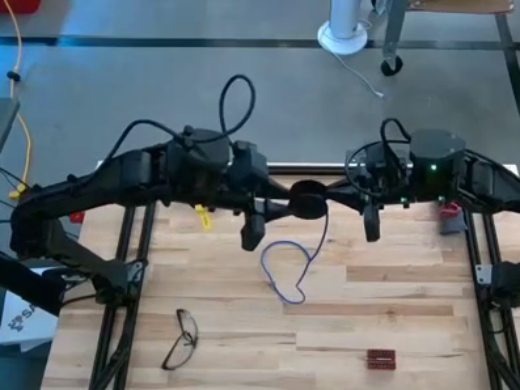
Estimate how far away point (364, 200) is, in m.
0.674
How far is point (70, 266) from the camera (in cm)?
80.4
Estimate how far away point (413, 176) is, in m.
0.658
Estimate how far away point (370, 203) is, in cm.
64.2
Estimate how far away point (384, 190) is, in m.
0.658
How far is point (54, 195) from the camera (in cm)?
61.3
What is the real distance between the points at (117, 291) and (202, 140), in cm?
51.8
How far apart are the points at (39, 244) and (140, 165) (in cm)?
23.7
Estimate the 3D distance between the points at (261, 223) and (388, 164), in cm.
20.9
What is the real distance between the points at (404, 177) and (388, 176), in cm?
6.1
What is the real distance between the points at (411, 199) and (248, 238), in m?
0.269
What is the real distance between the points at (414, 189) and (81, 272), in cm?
66.3
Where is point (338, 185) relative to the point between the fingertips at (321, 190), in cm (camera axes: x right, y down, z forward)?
2.8, -0.8, -1.2
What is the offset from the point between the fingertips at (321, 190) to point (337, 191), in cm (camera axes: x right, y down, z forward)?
2.5, 0.4, -2.1
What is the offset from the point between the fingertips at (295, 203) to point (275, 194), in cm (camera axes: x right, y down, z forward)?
-3.4, -1.6, -0.1
